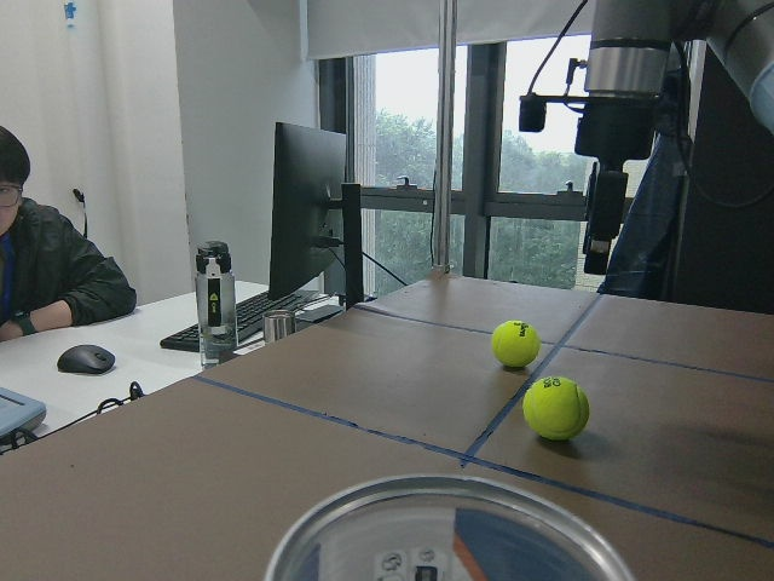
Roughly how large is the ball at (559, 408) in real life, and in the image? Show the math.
Physical size ≈ 6.6 cm
Edges: (523, 408), (588, 408)
Size in pixels = 588 - 523 = 65 px
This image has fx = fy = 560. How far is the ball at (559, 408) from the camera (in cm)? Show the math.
Depth = focal length * physical size / size in pixels = 560 * 6.6 / 65 = 56.9 cm
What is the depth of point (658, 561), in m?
0.421
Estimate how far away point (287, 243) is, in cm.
104.3
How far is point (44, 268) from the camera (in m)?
1.319
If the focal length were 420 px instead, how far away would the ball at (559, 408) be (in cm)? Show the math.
Depth = focal length * physical size / size in pixels = 420 * 6.6 / 65 = 42.6 cm
